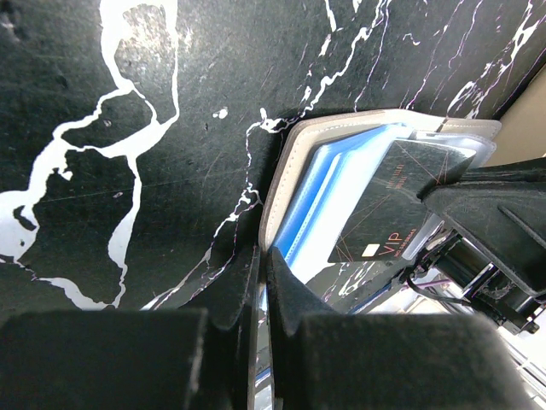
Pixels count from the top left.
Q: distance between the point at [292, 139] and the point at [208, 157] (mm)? 29 mm
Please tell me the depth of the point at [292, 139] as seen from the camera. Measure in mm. 110 mm
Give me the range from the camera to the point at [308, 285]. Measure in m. 0.234 m
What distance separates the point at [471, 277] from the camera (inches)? 18.7 in
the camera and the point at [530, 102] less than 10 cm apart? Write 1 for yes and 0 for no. 0
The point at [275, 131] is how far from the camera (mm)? 110 mm
